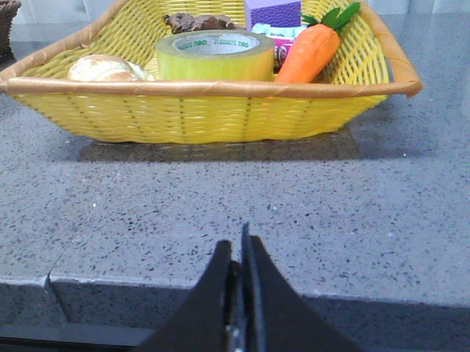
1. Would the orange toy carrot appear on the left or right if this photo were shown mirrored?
left
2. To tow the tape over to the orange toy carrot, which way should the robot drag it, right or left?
right
